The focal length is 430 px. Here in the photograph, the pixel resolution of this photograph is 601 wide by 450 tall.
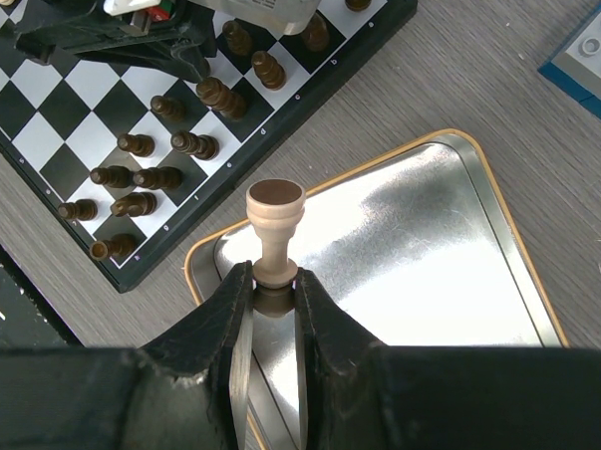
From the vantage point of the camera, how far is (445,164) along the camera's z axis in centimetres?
28.5

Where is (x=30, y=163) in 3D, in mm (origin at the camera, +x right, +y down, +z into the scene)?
(-202, -46, 312)

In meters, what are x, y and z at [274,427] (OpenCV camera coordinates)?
(-0.018, 0.137, 0.288)

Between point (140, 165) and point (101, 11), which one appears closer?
point (101, 11)

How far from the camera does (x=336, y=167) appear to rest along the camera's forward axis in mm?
297

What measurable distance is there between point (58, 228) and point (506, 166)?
329 mm

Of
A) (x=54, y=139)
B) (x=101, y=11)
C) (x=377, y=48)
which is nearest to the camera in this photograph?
(x=101, y=11)

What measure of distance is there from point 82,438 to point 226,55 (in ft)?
0.947

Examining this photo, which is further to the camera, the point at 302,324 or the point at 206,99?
the point at 206,99

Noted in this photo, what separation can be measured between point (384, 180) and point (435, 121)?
50mm

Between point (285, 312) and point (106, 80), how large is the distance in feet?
0.798

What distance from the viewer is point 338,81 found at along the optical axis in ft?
0.920

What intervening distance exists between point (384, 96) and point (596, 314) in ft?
0.641

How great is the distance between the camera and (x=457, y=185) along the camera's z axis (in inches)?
11.23

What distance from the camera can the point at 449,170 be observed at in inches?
11.23

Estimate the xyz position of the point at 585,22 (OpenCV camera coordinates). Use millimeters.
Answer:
(162, -115, 250)

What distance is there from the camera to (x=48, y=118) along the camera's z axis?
307 mm

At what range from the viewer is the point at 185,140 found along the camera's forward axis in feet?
0.804

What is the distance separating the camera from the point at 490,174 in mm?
231

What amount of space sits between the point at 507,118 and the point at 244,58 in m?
0.174

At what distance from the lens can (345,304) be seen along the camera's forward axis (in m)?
0.300

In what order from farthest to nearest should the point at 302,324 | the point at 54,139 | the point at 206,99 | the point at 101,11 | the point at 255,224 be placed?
the point at 54,139, the point at 206,99, the point at 101,11, the point at 255,224, the point at 302,324
